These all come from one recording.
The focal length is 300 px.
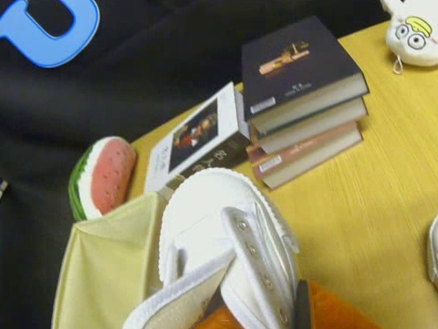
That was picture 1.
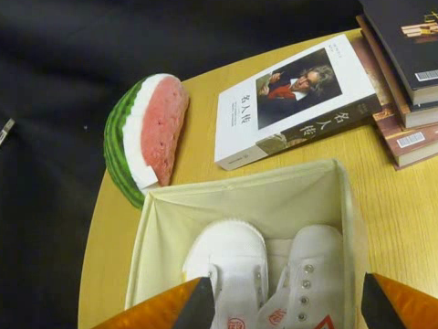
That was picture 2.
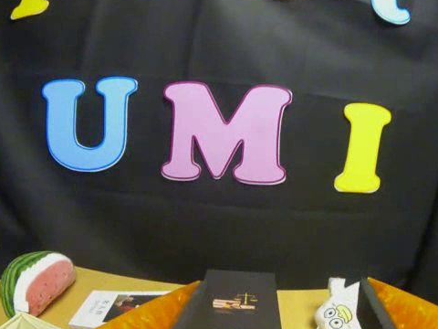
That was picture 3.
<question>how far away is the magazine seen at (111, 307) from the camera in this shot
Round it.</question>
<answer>Roughly 59 centimetres</answer>
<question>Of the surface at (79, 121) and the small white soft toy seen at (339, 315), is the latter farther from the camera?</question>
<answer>No</answer>
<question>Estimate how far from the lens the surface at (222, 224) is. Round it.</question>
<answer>Roughly 88 centimetres</answer>
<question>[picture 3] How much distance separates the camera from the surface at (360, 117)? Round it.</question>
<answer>Roughly 83 centimetres</answer>
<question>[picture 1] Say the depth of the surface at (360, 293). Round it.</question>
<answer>Roughly 27 centimetres</answer>
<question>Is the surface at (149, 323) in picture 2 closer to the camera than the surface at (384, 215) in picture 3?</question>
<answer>Yes</answer>
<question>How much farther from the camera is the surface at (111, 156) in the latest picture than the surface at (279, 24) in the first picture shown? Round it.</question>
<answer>18 centimetres</answer>
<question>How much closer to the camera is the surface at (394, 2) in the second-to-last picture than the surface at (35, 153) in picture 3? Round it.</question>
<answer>52 centimetres</answer>
